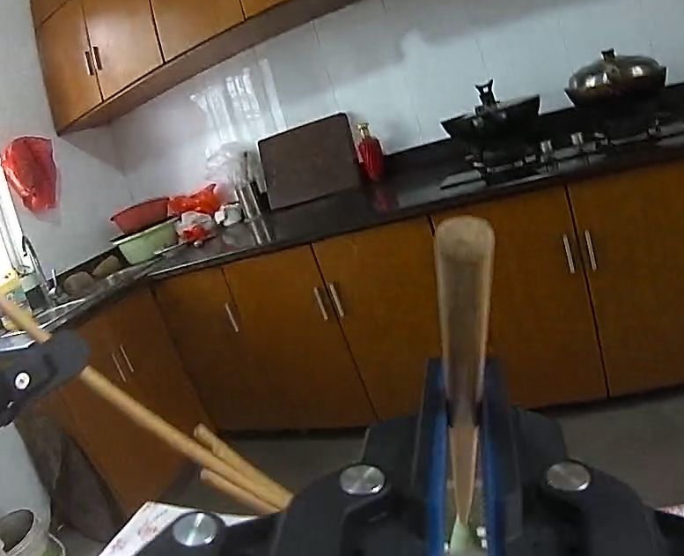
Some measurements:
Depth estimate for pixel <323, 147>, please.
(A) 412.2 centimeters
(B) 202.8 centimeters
B

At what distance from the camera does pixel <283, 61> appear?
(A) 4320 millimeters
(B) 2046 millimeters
B

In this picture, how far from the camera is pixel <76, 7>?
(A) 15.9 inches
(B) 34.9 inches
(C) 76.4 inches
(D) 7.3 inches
C

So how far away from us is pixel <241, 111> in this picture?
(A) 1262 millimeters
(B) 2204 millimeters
B

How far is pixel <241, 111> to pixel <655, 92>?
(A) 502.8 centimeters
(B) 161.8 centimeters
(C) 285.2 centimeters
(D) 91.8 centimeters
B

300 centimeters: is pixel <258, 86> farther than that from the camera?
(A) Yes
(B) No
B

